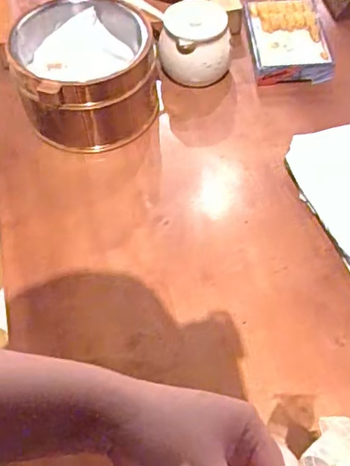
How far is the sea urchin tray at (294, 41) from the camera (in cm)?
88.1
